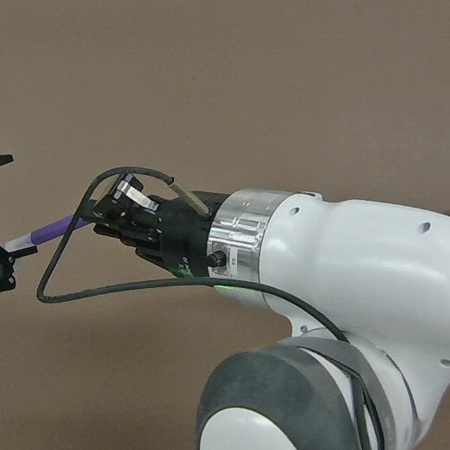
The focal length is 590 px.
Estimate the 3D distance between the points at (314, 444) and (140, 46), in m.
0.73
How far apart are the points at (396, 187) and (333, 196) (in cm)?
9.7
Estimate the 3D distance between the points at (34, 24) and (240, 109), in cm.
34.7
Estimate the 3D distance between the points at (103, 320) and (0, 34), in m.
0.46
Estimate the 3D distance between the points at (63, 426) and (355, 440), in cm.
61.8
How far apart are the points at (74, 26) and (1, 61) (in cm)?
12.5
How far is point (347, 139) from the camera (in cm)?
89.4
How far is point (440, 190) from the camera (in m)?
0.89
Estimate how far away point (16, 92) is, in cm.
89.8
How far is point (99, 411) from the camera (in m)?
0.83
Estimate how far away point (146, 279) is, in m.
0.86
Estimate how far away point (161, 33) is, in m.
0.93
